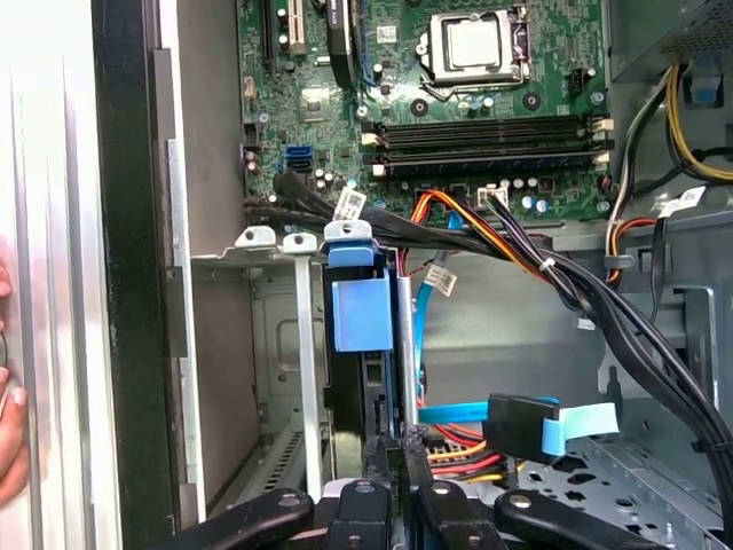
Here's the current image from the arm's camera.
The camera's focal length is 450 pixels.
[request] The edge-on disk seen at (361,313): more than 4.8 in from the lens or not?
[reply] yes
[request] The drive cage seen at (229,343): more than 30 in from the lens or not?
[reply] no
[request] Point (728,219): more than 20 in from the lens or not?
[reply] no
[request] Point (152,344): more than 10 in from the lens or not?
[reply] no
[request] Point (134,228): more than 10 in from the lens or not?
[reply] no
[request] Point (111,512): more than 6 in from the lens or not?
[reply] yes
